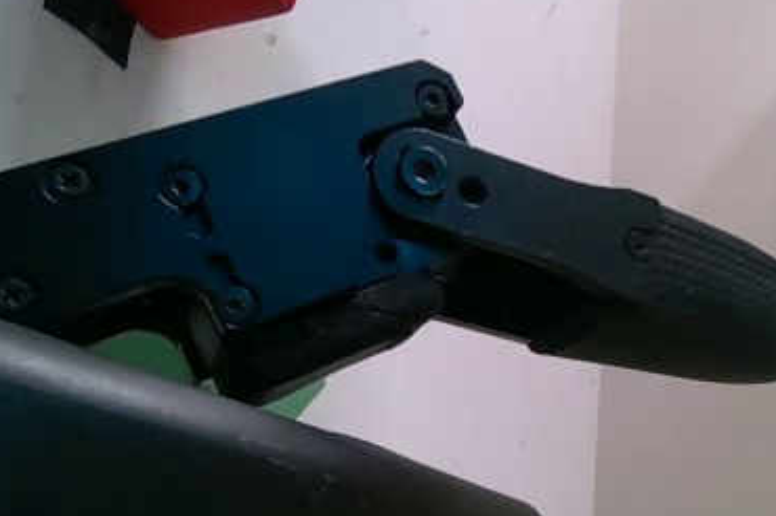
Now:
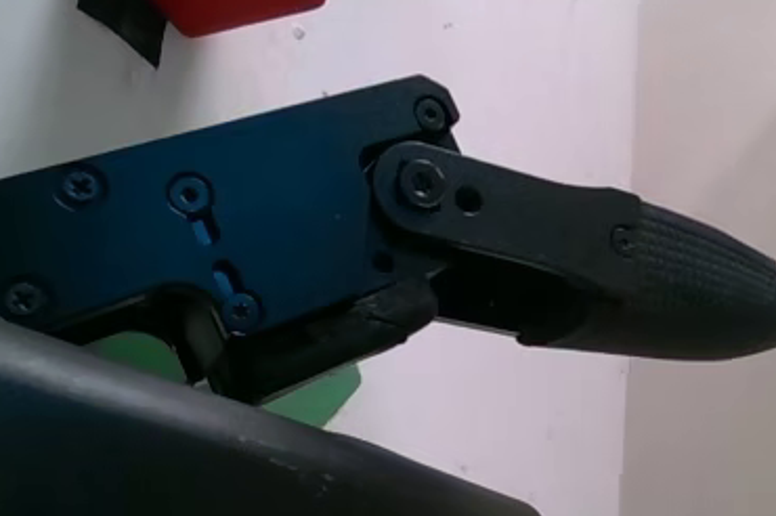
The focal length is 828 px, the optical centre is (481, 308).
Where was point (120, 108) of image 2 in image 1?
[87, 107]
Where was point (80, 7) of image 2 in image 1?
[46, 6]
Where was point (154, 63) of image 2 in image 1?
[121, 65]
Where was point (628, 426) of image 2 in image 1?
[603, 433]
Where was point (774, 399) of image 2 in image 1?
[748, 407]
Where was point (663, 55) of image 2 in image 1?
[643, 65]
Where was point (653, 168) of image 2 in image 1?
[631, 177]
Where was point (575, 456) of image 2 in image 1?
[549, 461]
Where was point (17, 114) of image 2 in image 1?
out of view
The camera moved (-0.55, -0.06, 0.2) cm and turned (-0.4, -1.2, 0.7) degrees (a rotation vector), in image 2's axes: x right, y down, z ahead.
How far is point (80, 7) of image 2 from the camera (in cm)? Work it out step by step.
In image 1: (46, 6)
Lens distortion: small
Corrected for the turn = (46, 6) rotated by (0.4, 1.2, -0.7) degrees = (63, 8)
Shift in x = 63 − 80 = -17 px
Pixels from centre = 63 − 481 = -418 px
Depth = (focal length × move right − pixels from centre × move ahead) / shift = (828 × (-0.55) − (-418) × 0.2) / (-17) = (-455.4 − (-83.6)) / (-17) = -371.8 / (-17) = 21.9 cm
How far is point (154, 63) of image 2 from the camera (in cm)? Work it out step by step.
In image 1: (121, 65)
Lens distortion: small
Corrected for the turn = (121, 65) rotated by (0.4, 1.2, -0.7) degrees = (138, 65)
Shift in x = 138 − 154 = -16 px
Pixels from centre = 138 − 481 = -343 px
Depth = (focal length × move right − pixels from centre × move ahead) / shift = (828 × (-0.55) − (-343) × 0.2) / (-16) = (-455.4 − (-68.6)) / (-16) = -386.8 / (-16) = 24.2 cm
